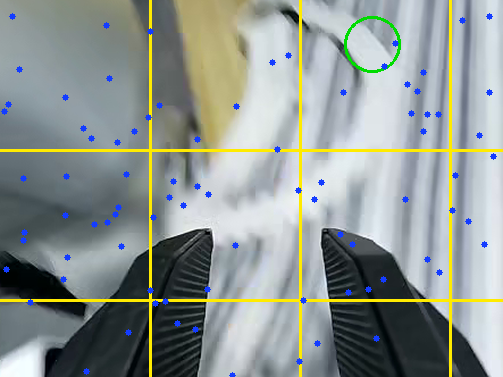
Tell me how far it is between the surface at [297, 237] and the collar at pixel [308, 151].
0.048 meters
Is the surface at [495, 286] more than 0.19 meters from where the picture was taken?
No
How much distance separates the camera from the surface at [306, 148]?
0.180 meters
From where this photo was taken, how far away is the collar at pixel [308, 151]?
0.178 meters
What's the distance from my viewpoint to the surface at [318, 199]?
0.161 meters
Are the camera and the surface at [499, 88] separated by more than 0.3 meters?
No
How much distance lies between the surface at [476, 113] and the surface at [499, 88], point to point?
0.016 meters
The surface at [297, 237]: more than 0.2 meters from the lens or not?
No
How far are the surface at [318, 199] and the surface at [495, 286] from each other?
0.078 meters
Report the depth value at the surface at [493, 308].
0.111 meters
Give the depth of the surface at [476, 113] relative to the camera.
0.152 meters
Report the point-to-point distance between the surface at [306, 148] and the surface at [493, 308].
0.108 meters
